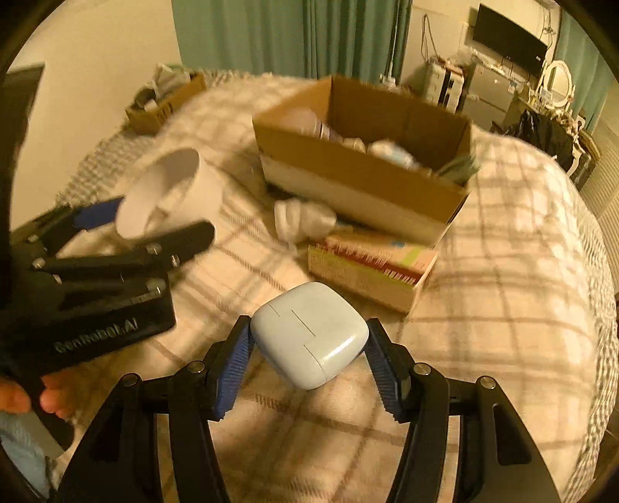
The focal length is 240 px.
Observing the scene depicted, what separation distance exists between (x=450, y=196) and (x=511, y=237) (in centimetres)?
15.1

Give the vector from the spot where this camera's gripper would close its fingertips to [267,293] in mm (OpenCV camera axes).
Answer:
(-36, -8, 68)

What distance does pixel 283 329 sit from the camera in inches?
3.87

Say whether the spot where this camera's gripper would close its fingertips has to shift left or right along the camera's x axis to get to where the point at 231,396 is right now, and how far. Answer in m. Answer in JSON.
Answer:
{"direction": "left", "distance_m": 0.031}

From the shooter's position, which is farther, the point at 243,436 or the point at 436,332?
the point at 436,332

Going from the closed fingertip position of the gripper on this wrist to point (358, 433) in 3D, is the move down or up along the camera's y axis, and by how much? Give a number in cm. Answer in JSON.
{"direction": "down", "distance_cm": 6.1}

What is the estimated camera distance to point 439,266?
22.1 cm

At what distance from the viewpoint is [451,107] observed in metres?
1.339

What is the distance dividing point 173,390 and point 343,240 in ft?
0.621

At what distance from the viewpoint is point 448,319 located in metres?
0.160

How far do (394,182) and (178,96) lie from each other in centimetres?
60.8

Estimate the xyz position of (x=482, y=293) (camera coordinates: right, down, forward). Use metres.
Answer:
(0.149, 0.029, 0.164)

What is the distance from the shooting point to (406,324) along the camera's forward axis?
0.174 metres

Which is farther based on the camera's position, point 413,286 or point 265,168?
point 265,168

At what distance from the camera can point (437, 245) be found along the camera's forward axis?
0.825ft

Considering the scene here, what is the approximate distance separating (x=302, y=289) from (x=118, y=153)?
0.635 metres

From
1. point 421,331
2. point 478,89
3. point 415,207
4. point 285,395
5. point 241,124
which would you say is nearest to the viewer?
point 285,395

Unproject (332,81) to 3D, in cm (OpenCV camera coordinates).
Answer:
(3.4, -27.1, 28.8)

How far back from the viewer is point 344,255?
20.0cm

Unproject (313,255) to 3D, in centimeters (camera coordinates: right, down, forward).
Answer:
(0.3, -0.4, 21.4)

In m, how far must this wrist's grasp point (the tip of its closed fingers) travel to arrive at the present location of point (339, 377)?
0.044

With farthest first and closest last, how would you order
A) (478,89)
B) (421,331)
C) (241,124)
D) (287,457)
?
(478,89), (241,124), (421,331), (287,457)

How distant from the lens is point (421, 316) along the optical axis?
17.3cm

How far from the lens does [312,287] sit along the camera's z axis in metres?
0.114

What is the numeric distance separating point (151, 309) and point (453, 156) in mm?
383

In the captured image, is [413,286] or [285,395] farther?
[413,286]

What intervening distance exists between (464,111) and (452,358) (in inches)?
81.57
